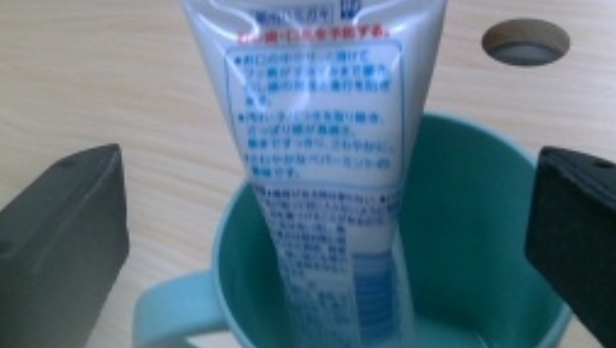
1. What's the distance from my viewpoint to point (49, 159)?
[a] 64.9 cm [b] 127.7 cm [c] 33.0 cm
[c] 33.0 cm
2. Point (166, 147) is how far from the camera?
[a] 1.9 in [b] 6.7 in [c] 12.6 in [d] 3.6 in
[c] 12.6 in
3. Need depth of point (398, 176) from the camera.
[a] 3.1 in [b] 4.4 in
[b] 4.4 in
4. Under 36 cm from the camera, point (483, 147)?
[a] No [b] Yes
[b] Yes
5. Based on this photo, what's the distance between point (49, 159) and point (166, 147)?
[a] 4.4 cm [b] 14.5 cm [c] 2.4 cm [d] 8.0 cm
[d] 8.0 cm
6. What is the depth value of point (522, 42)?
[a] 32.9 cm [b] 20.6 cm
[a] 32.9 cm
